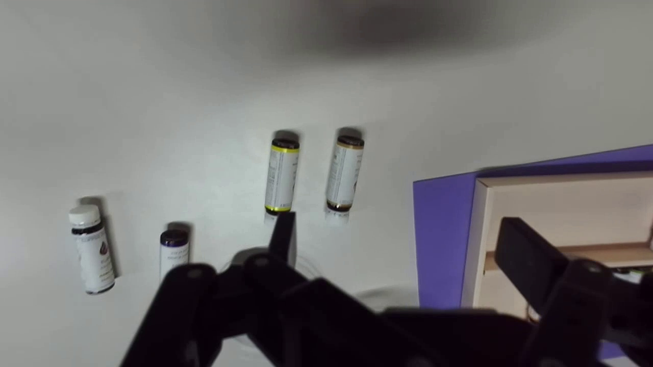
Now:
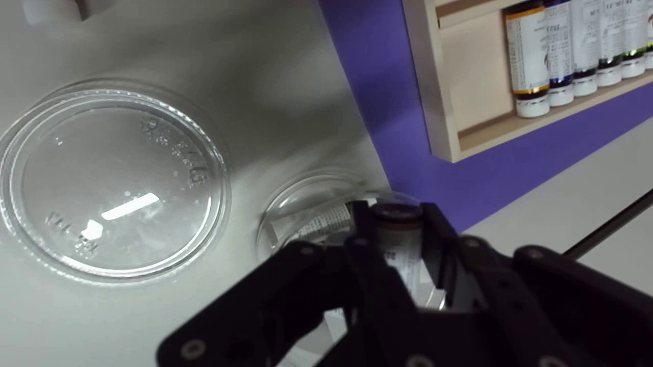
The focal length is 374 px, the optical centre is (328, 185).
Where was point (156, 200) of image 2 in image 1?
hidden
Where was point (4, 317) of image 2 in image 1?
hidden
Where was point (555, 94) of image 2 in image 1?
hidden
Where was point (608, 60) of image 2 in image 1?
hidden
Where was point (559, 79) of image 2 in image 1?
hidden
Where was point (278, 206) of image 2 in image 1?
hidden
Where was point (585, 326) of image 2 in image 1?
on the gripper
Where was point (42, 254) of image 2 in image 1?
hidden
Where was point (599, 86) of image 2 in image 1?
hidden
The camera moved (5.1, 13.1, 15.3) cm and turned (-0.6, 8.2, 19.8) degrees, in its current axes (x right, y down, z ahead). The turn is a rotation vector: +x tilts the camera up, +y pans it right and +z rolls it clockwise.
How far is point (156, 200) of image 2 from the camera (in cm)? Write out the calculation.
In image 1: hidden, so can't triangulate
Estimated depth ≈ 22.7 cm
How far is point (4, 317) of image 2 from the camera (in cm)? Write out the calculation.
In image 1: hidden, so can't triangulate
Estimated depth ≈ 21.8 cm
